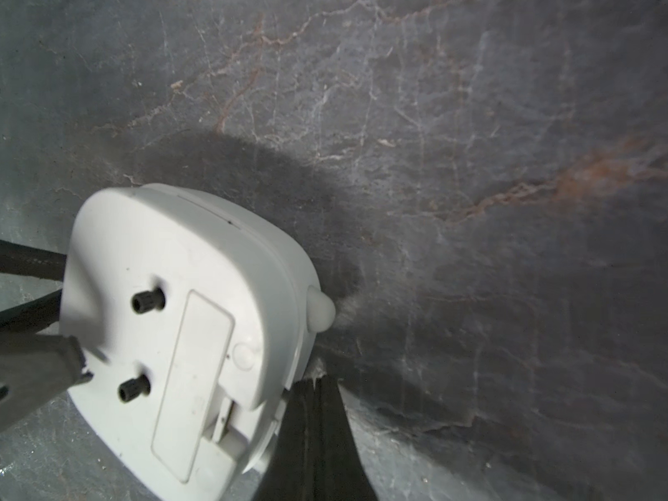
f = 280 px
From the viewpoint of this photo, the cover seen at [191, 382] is 3.3 in away.
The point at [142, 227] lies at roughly 3.3 in from the camera.
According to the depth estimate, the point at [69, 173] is 5.9 in from the camera.
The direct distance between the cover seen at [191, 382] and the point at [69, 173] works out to 5.9 in.
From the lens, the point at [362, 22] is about 3.6 in away.
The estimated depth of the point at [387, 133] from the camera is 3.7 in.
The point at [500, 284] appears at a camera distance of 3.5 in.
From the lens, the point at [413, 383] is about 3.9 in away.
